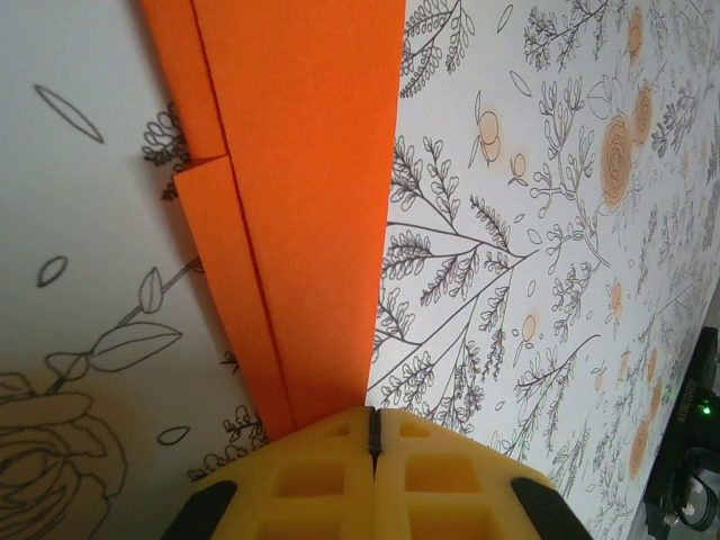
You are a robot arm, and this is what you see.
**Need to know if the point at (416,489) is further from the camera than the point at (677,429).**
Nope

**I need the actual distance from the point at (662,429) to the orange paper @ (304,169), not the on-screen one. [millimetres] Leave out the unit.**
382

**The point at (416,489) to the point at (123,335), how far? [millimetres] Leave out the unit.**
51

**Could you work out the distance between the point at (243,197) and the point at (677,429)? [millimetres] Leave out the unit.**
421

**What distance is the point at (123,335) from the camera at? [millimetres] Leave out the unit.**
60

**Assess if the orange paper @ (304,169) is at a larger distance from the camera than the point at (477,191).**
Nope

